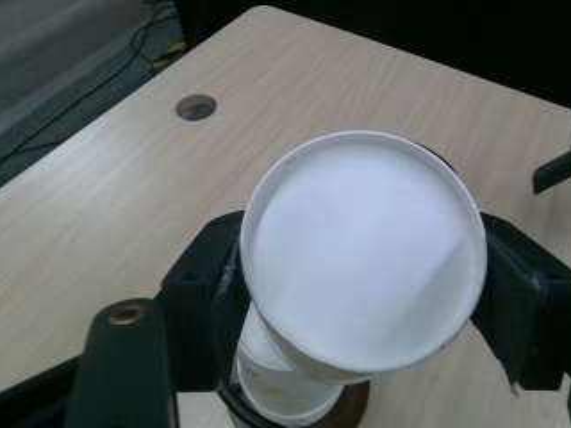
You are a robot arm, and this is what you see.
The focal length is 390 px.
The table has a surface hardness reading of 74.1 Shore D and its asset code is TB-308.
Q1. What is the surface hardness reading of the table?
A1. 74.1 Shore D

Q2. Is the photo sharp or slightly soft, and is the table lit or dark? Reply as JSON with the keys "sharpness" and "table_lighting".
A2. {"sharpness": "slightly soft", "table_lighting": "lit"}

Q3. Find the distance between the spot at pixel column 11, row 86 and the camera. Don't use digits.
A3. one hundred thirty-eight centimetres

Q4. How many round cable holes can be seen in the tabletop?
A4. There is one round hole in the tabletop.

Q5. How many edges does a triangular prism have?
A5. Nine edges

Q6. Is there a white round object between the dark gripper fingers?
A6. Yes, a white round object is between the gripper fingers.

